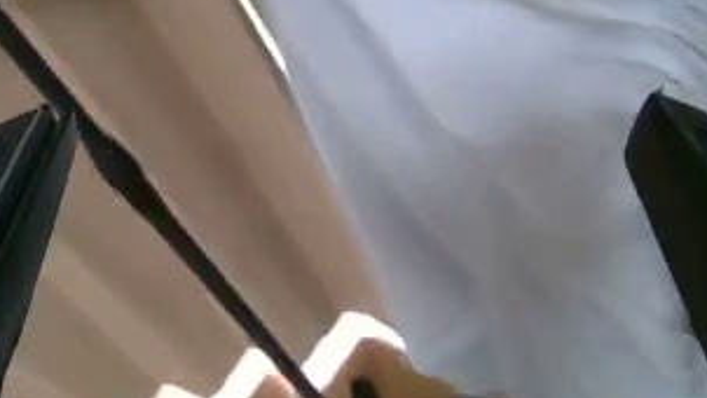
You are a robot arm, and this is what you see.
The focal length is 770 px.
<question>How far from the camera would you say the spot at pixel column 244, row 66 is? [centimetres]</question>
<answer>88.1 centimetres</answer>
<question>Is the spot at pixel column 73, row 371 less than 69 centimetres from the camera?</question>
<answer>no</answer>
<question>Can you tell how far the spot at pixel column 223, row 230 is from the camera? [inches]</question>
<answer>42.1 inches</answer>
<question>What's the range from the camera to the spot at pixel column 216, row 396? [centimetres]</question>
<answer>136.1 centimetres</answer>
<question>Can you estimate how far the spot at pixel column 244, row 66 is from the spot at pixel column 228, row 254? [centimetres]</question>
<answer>33.2 centimetres</answer>
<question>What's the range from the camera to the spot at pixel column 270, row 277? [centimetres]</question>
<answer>116.5 centimetres</answer>
